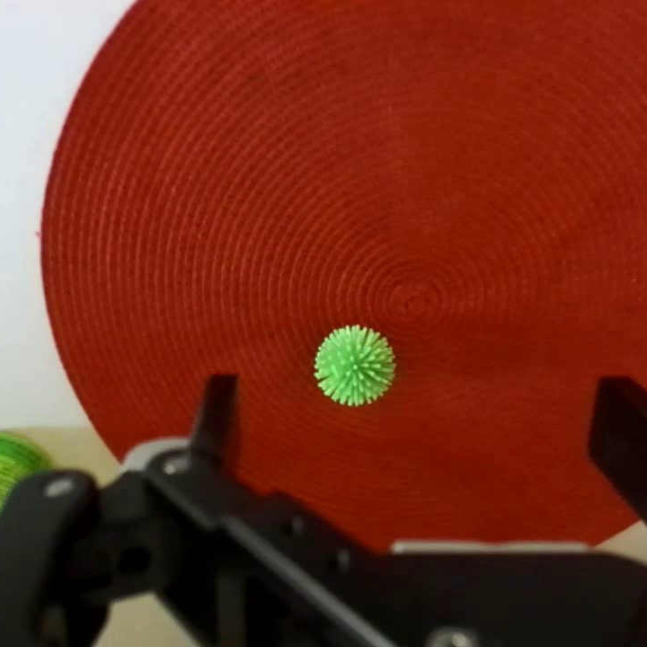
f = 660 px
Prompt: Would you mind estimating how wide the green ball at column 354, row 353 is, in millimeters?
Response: 38 millimeters.

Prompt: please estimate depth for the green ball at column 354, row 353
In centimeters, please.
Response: 31.0 centimeters.

